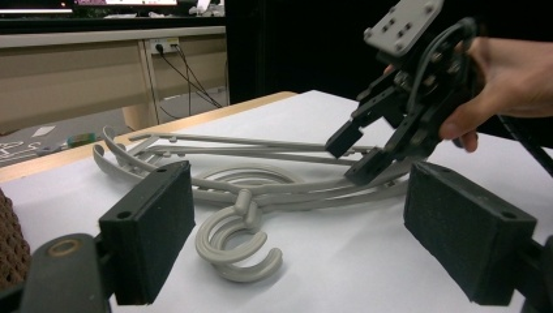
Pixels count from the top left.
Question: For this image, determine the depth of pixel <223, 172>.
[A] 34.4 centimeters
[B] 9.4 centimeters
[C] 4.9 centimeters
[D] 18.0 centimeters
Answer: A

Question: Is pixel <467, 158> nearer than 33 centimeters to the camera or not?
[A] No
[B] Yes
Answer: A

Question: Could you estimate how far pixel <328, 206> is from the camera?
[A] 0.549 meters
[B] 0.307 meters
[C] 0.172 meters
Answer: B

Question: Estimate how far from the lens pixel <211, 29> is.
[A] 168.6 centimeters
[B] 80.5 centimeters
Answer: A

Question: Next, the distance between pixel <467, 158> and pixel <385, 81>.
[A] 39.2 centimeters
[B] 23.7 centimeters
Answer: B

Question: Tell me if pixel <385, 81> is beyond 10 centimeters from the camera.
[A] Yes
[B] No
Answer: A

